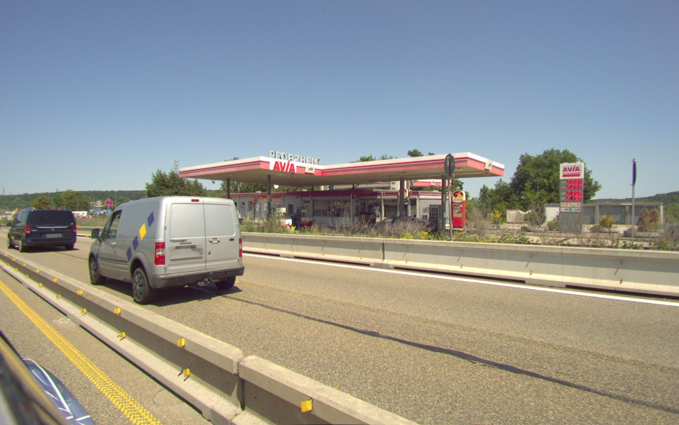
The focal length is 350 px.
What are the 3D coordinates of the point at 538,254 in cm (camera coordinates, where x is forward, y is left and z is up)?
(742, -429, -89)

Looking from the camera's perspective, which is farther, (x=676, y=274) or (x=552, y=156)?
(x=552, y=156)

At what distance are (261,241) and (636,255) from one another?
6704 millimetres

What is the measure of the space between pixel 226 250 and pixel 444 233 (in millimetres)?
5704

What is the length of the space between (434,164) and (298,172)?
399 inches

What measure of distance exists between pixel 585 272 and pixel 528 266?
3.21 feet

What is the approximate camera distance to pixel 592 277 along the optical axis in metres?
6.84

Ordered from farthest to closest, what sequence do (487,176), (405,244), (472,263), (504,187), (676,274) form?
(504,187) > (487,176) > (405,244) > (472,263) > (676,274)

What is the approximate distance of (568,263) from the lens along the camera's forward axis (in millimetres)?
7076

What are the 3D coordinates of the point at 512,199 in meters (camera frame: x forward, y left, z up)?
(53.63, -27.08, 1.70)

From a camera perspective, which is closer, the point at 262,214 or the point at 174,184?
the point at 262,214

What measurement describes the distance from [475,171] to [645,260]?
18.6 metres

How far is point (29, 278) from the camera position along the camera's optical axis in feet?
25.1

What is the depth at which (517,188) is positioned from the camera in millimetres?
54400

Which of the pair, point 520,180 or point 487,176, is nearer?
point 487,176

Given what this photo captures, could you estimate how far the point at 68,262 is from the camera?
11.9 metres

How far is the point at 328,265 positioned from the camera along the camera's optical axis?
1055cm

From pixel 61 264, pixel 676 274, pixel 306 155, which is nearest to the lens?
pixel 676 274

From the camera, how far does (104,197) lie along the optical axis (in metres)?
30.6

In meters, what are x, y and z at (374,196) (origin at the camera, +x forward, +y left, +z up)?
(36.51, -4.15, 1.52)

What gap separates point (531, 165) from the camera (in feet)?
178

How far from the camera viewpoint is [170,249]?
17.4 feet

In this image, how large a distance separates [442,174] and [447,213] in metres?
2.74
